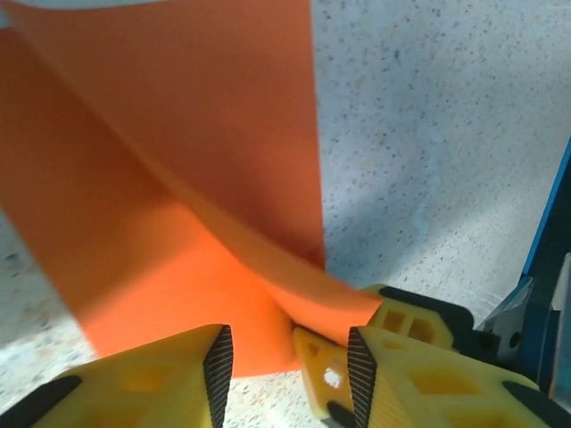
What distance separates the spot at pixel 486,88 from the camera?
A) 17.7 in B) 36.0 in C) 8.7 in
C
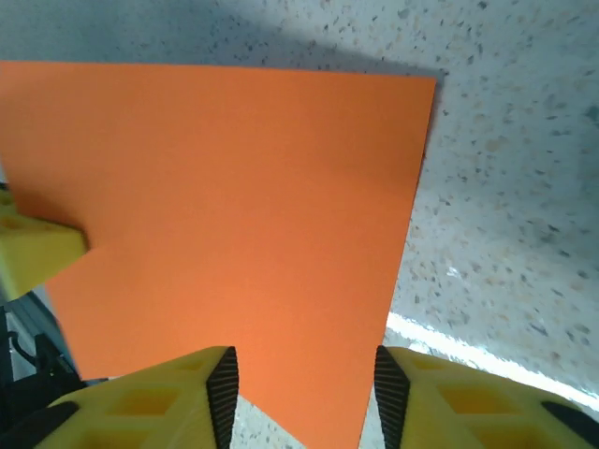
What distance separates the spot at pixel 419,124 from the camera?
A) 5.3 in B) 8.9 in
A
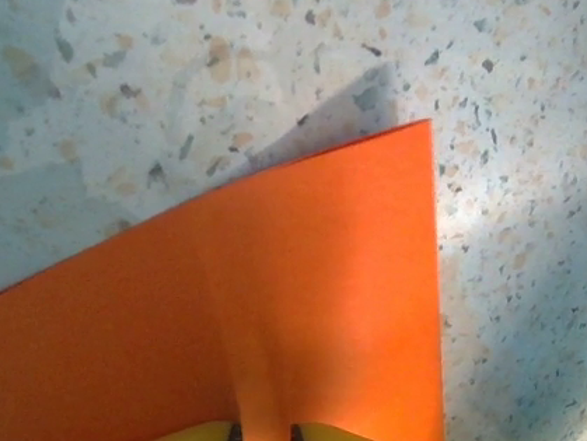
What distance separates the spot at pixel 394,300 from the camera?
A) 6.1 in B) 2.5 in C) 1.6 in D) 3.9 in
D
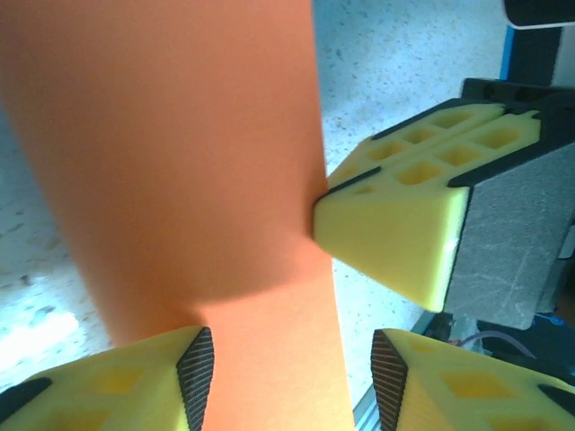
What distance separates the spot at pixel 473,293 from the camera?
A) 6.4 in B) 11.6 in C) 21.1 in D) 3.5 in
D
